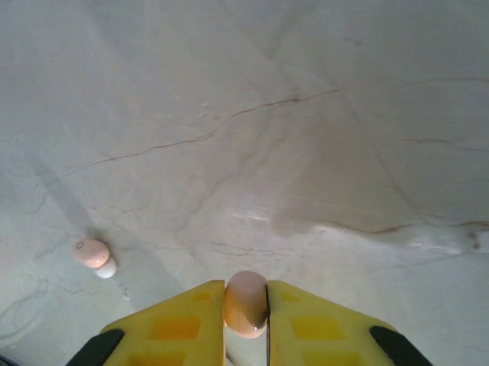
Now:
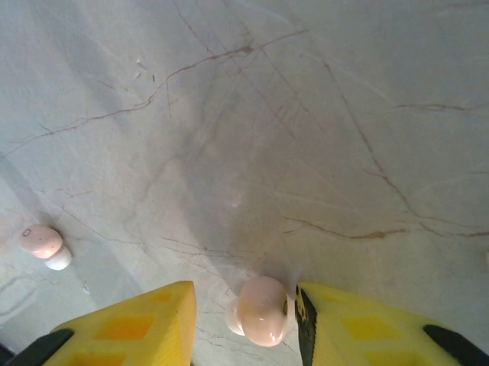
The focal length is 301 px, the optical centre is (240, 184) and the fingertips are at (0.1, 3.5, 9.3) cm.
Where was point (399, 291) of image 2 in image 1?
[408, 271]
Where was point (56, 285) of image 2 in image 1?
[93, 295]
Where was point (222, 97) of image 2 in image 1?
[274, 133]
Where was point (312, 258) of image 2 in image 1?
[341, 250]
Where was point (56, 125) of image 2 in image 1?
[118, 152]
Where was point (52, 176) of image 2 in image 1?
[107, 195]
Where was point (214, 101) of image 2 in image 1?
[267, 135]
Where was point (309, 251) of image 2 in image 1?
[339, 244]
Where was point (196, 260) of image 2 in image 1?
[241, 260]
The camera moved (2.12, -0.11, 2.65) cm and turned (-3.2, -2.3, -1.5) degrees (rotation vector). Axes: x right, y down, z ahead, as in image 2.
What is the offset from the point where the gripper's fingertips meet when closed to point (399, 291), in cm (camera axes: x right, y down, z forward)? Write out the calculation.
Match in image 1: (408, 271)
Lens distortion: small
Without the rotation = (408, 271) rotated by (3.2, 2.3, 1.5) degrees = (419, 259)
Disparity in y = 259 - 291 = -32 px
Pixels from centre = 259 - 184 = 75 px
Depth = (focal length * move down - pixels from centre * move ahead) / disparity = (301 * (-0.11) - 75 * 2.65) / (-32) = (-33.11 - 198.75) / (-32) = -231.86 / (-32) = 7.2 cm
Right of the camera = (x - centre x) * depth / focal length = (399 - 240) * 7.2 / 301 = 3.8 cm
Down from the camera = (y - centre y) * depth / focal length = (291 - 184) * 7.2 / 301 = 2.6 cm
From the fingertips = (right, down, depth) - fingertips = (3.8, 2.6, 7.2) - (0.1, 3.5, 9.3) = (3.7, -0.9, -2.1) cm
Between the fingers? maybe
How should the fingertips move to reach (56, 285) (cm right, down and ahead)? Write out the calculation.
Match in image 1: (93, 295)
Lens distortion: small
Without the rotation = (93, 295) rotated by (3.2, 2.3, 1.5) degrees = (108, 271)
Disparity in x = 108 - 56 = 52 px
Pixels from centre = 108 - 240 = -132 px
Depth = (focal length * move right - pixels from centre * move ahead) / disparity = (301 * 2.12 - (-132) * 2.65) / 52 = (638.12 - (-349.8)) / 52 = 987.92 / 52 = 19.0 cm
Right of the camera: about -11.8 cm
Down from the camera: about 6.5 cm
From the fingertips = (right, down, depth) - fingertips = (-11.8, 6.5, 19.0) - (0.1, 3.5, 9.3) = (-11.9, 3.0, 9.7) cm
Between the fingers? no
